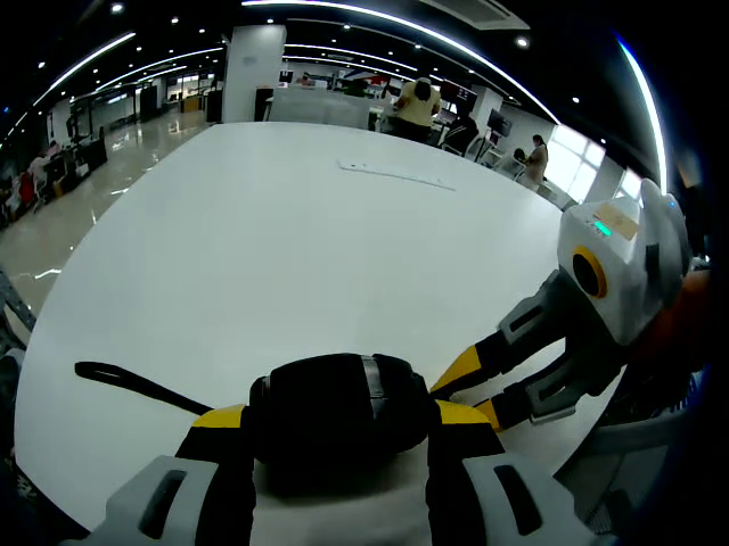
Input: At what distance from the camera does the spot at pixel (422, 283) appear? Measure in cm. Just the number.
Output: 24.3
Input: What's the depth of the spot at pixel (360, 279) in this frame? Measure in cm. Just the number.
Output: 23.2
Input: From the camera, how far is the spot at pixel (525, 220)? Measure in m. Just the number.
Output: 0.471
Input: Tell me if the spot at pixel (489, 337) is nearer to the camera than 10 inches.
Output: Yes
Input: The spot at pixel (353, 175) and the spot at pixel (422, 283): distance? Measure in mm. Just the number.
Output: 266
